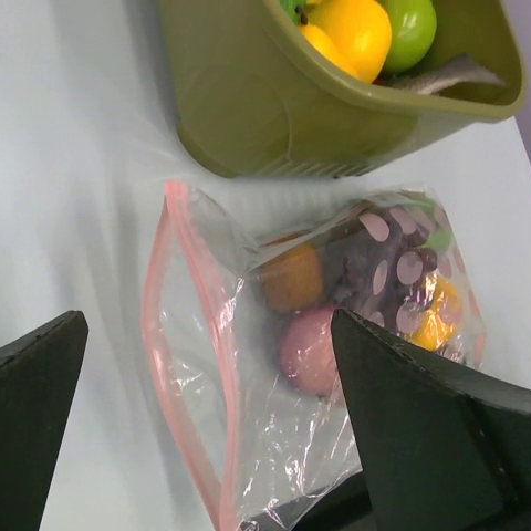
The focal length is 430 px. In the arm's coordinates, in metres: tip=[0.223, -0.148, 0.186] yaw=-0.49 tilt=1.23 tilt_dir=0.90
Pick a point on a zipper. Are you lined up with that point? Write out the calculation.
Zipper: pixel (224, 343)
Going straight down, the gripper lands at: (95, 354)
Error right in the image ≈ 0.055 m
Error up in the image ≈ 0.002 m
Image right, in the arm's axes = (cos(yaw), sin(yaw)) = (cos(-0.49), sin(-0.49)) = (0.882, -0.471)
Image up, in the arm's axes = (-sin(yaw), cos(yaw)) = (0.471, 0.882)
Move = error right × image right + error up × image up = 0.055 × (0.882, -0.471) + 0.002 × (0.471, 0.882) = (0.049, -0.024) m
Target = tip + move = (0.223, -0.148) + (0.049, -0.024) = (0.272, -0.172) m
Distance to move = √(0.049² + (-0.024)²) = 0.055 m
Lined up (within 0.02 m)? 0.055 ≥ 0.02, so no
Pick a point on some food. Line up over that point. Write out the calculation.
Food: pixel (308, 353)
Going straight down, the gripper lands at: (95, 354)
Error right in the image ≈ 0.156 m
Error up in the image ≈ 0.004 m
Image right, in the arm's axes = (cos(yaw), sin(yaw)) = (cos(-0.49), sin(-0.49)) = (0.882, -0.471)
Image up, in the arm's axes = (-sin(yaw), cos(yaw)) = (0.471, 0.882)
Move = error right × image right + error up × image up = 0.156 × (0.882, -0.471) + 0.004 × (0.471, 0.882) = (0.139, -0.070) m
Target = tip + move = (0.223, -0.148) + (0.139, -0.070) = (0.362, -0.218) m
Distance to move = √(0.139² + (-0.070)²) = 0.156 m
Lined up already (within 0.02 m)? 0.156 ≥ 0.02, so no
